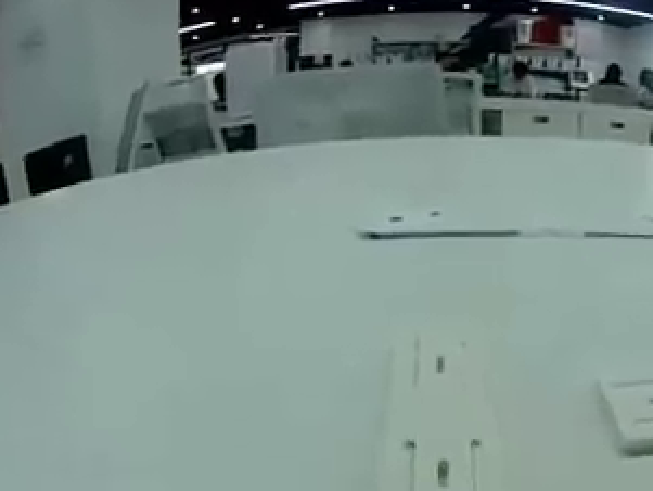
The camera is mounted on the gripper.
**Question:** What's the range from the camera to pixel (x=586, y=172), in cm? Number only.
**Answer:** 53.6

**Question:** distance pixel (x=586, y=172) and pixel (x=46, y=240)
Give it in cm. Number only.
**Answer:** 73.7

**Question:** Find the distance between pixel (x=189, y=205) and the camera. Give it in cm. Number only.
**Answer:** 56.7

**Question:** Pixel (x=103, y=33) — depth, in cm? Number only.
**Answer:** 221.8

